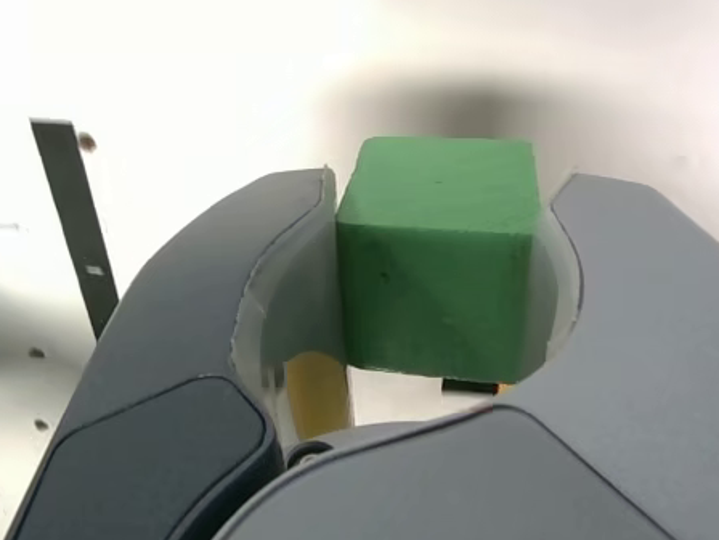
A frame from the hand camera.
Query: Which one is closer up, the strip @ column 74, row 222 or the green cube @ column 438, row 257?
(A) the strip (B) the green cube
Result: B
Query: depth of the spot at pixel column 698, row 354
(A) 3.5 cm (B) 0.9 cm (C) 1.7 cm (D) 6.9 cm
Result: D
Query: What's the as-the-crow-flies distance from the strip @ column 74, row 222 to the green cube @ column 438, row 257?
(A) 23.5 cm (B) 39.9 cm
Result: A
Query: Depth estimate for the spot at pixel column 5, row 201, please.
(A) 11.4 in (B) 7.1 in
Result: A
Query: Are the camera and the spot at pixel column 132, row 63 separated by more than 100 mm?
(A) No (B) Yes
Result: B
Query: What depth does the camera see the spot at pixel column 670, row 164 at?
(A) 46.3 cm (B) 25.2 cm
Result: B
